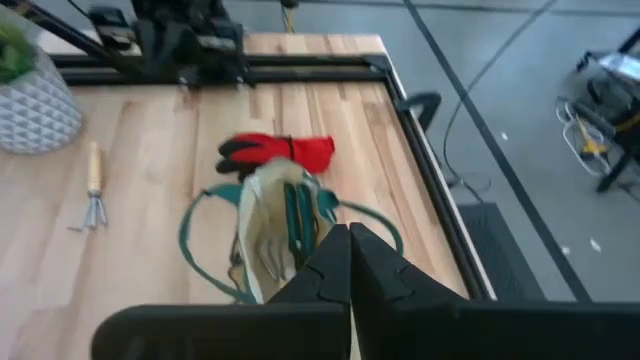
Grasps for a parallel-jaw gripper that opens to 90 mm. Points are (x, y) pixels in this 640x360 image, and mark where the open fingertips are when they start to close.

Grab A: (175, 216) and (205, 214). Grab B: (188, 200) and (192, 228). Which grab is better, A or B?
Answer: A

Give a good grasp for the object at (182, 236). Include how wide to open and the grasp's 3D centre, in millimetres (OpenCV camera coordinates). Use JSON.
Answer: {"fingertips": [[177, 225], [198, 222]], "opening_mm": 29, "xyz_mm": [-188, 61, 467]}

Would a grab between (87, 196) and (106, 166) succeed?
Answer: No

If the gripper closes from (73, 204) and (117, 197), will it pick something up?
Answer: No

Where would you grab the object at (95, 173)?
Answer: [[84, 174], [110, 170]]

